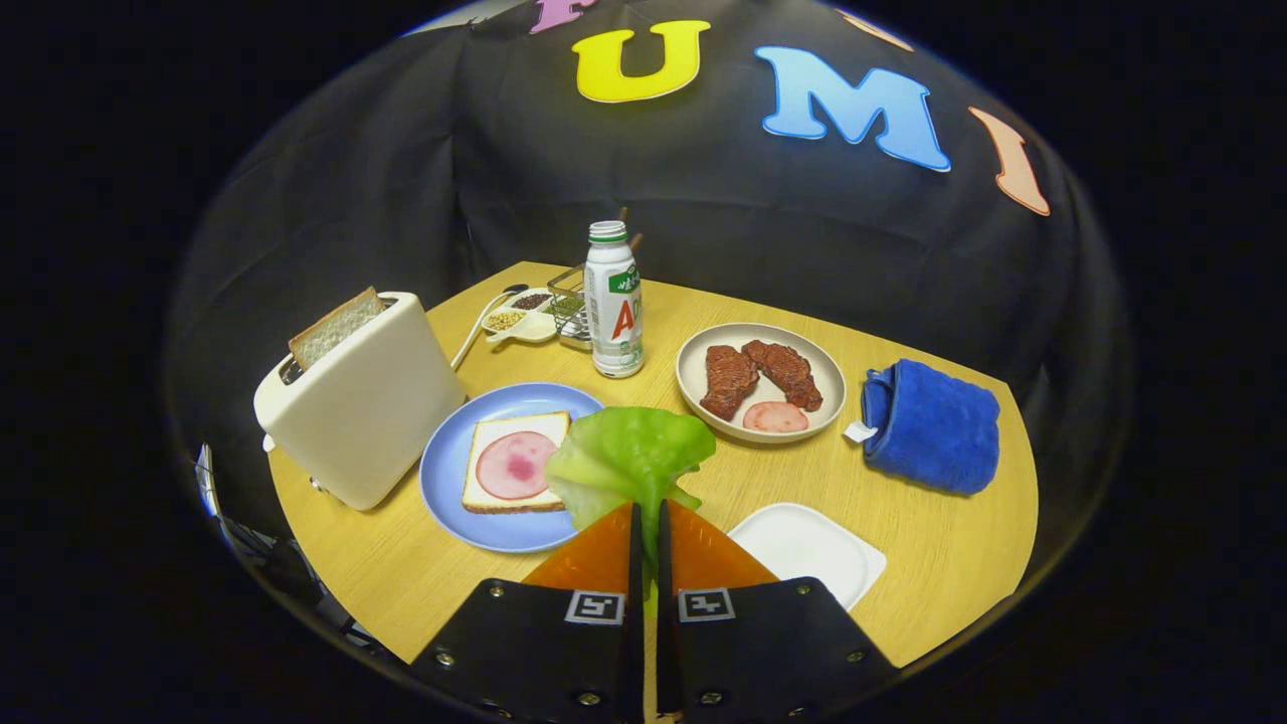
the white bottle-the white square tray closer to camera: the white square tray
farthest of the beige plate seen at [828, 382] and the bread slice: the beige plate
width across the white bottle: 60 mm
farther from camera (the small condiment dish vs the rolled blue towel): the small condiment dish
